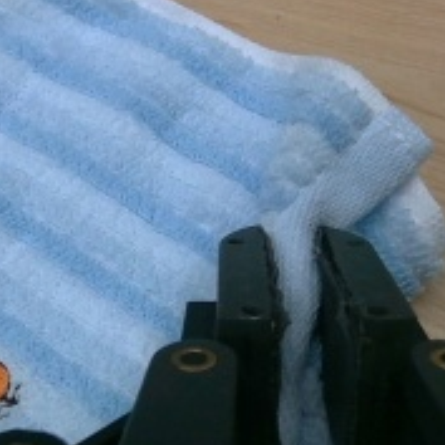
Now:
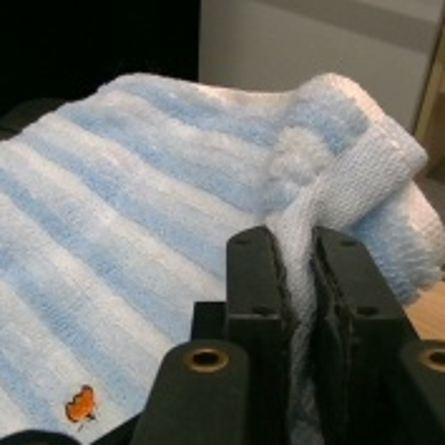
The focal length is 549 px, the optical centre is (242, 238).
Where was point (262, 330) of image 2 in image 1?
on the gripper
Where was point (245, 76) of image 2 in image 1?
out of view
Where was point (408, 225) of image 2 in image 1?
moved
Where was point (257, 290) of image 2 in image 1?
on the gripper
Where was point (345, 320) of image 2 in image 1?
on the gripper
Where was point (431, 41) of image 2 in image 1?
out of view
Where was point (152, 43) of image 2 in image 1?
out of view
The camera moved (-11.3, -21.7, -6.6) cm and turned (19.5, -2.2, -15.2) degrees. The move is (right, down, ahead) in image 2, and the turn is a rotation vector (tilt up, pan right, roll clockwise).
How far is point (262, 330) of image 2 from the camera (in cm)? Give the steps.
Same point in image 1: it moves with the camera, so can't triangulate
Depth by eye ≈ 7.9 cm
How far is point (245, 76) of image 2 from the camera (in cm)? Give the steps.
Same point in image 1: out of view, so can't triangulate
Depth by eye ≈ 157.6 cm
